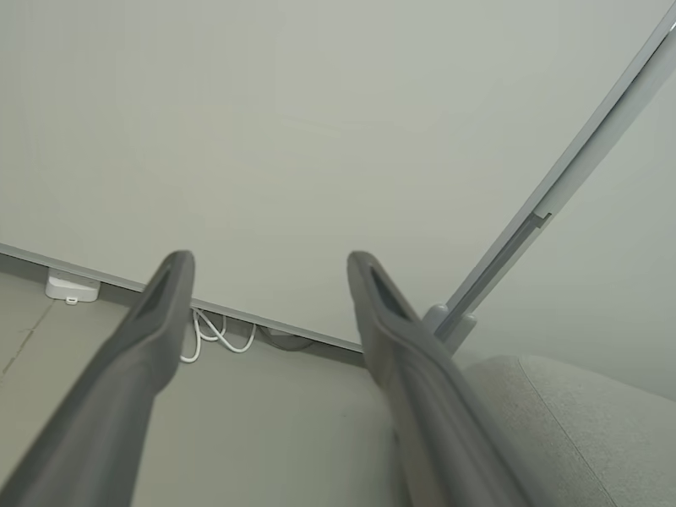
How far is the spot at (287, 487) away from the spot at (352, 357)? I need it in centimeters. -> Approx. 39.8 cm
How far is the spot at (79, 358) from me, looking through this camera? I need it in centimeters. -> Approx. 65.4 cm
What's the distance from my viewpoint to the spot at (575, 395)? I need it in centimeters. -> Approx. 60.7 cm
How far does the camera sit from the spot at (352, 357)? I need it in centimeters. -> Approx. 103.2 cm
